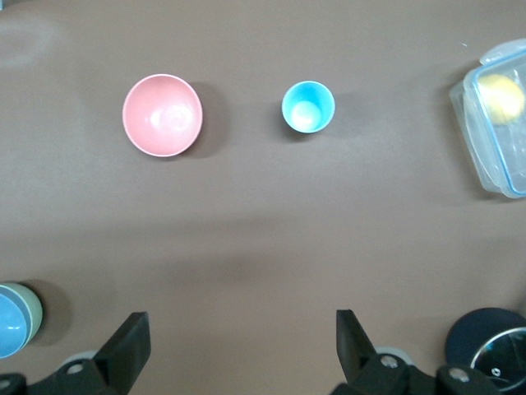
Width-wise, the blue bowl near (307, 104) comes in at 8.4 cm.
The z-distance from the camera to the blue bowl near (307, 104) is 54.3 cm.
